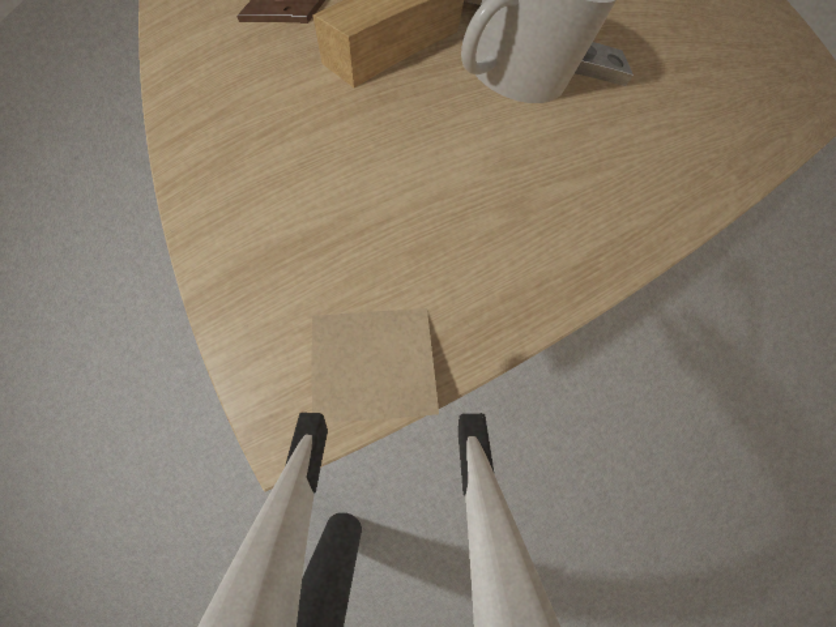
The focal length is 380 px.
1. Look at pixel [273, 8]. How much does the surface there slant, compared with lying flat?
2°
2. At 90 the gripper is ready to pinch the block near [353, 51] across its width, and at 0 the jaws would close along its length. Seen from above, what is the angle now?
43°
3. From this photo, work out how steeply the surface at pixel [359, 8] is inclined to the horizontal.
0°
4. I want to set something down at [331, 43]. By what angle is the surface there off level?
90°
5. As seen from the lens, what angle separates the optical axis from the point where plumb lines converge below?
10°
